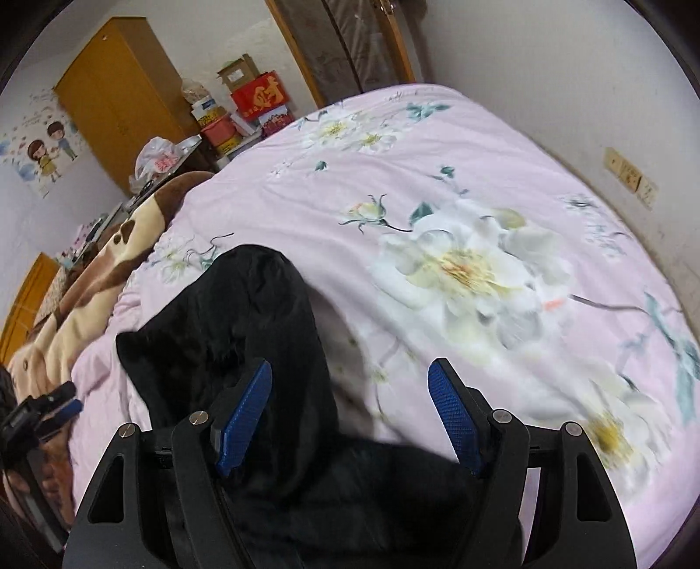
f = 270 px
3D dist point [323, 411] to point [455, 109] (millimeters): 569
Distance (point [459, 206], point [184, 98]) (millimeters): 2392
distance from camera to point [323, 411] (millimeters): 180
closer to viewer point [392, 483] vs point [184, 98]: point [392, 483]
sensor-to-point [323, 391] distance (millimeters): 184
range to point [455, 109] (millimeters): 420
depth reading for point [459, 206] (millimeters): 276
